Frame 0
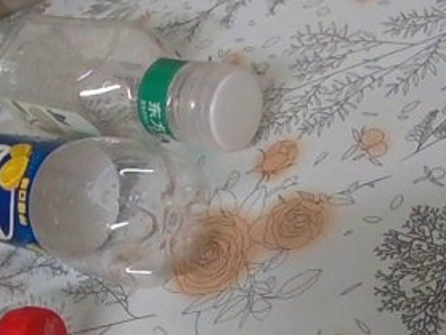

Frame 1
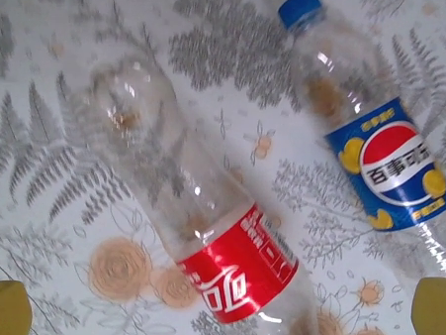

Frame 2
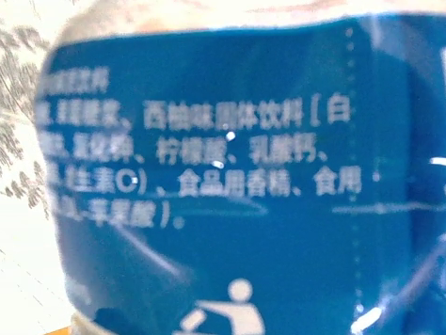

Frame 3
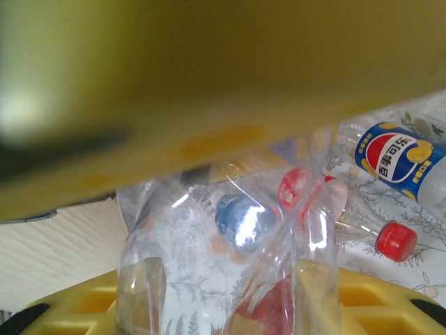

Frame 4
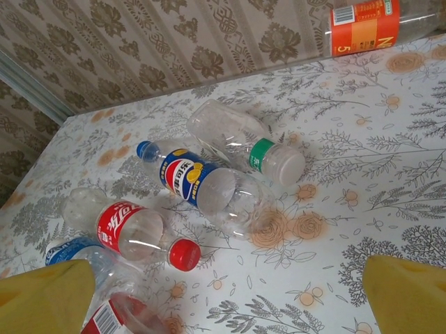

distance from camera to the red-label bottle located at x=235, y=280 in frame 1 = 8 inches.
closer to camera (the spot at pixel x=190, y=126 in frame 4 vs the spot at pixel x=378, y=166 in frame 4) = The spot at pixel x=378, y=166 in frame 4.
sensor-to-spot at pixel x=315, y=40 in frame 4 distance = 17 inches.
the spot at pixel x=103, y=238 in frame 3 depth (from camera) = 17 inches.
